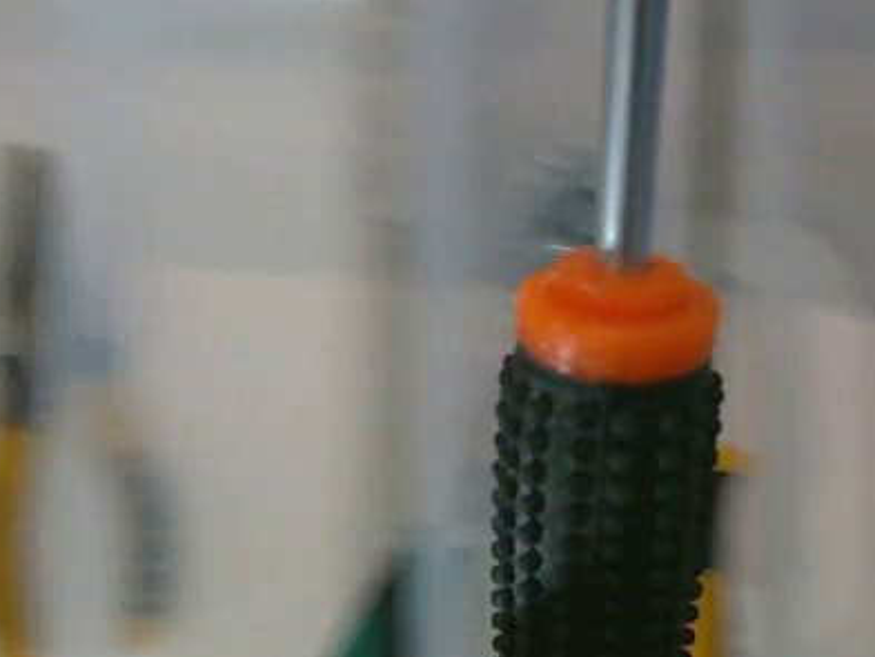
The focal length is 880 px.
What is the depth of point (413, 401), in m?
0.269
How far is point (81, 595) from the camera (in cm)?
26.8
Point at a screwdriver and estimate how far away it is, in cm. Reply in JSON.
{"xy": [611, 390], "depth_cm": 5.8}
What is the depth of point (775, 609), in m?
0.266
